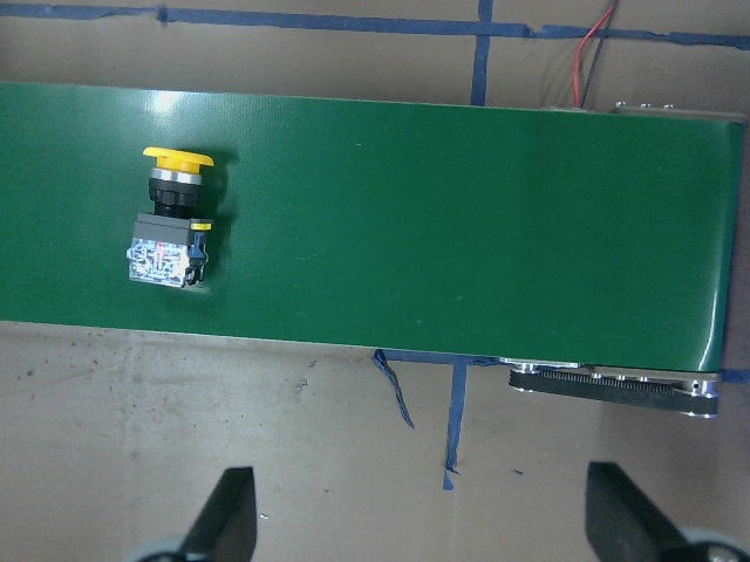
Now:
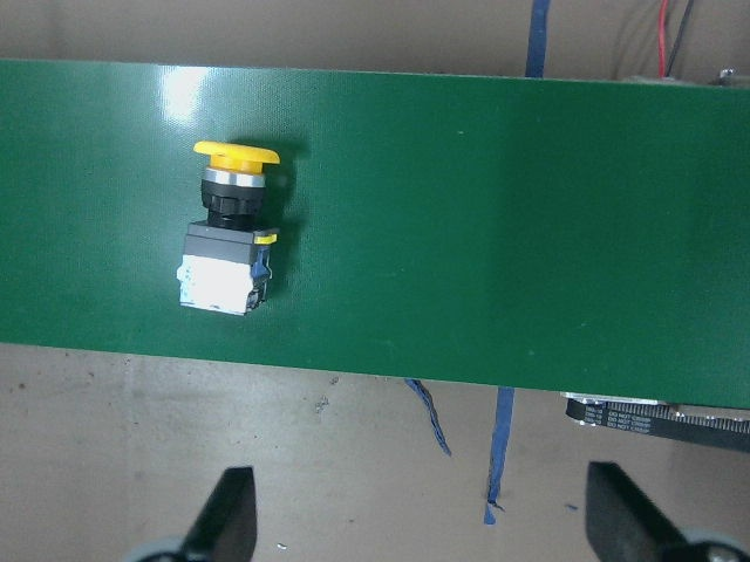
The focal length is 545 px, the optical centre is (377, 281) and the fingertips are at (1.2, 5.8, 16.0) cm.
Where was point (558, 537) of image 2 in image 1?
[507, 500]
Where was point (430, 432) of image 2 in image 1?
[396, 408]
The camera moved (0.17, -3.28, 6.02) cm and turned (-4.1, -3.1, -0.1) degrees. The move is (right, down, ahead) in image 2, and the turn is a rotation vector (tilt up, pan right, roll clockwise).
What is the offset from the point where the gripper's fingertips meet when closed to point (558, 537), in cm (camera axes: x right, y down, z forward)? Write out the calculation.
In image 1: (507, 500)
Lens distortion: small
With the camera's turn undone = (507, 500) rotated by (4.1, 3.1, 0.1) degrees = (534, 459)
Shift in y = 459 - 537 = -78 px
Pixels from centre = 459 - 281 = 178 px
Depth = (focal length * move down - pixels from centre * move ahead) / shift = (545 * (-3.28) - 178 * 6.02) / (-78) = (-1787.6 - 1071.56) / (-78) = -2859.16 / (-78) = 36.7 cm
Right of the camera ~ 12.2 cm
Down from the camera ~ 17.4 cm
From the fingertips = (right, down, depth) - fingertips = (12.2, 17.4, 36.7) - (1.2, 5.8, 16.0) = (11.0, 11.6, 20.7) cm
Would the fingertips close on that exact spot? no
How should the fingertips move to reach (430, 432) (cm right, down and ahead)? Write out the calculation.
In image 1: (396, 408)
Lens distortion: small
With the camera's turn undone = (396, 408) rotated by (4.1, 3.1, 0.1) degrees = (425, 368)
Shift in y = 368 - 432 = -64 px
Pixels from centre = 368 - 281 = 87 px
Depth = (focal length * move down - pixels from centre * move ahead) / shift = (545 * (-3.28) - 87 * 6.02) / (-64) = (-1787.6 - 523.74) / (-64) = -2311.34 / (-64) = 36.1 cm
Right of the camera = (x - centre x) * depth / focal length = (430 - 377) * 36.1 / 545 = 3.5 cm
Down from the camera = (y - centre y) * depth / focal length = (432 - 281) * 36.1 / 545 = 10.0 cm
From the fingertips = (right, down, depth) - fingertips = (3.5, 10.0, 36.1) - (1.2, 5.8, 16.0) = (2.3, 4.2, 20.1) cm
Would the fingertips close on that exact spot? no
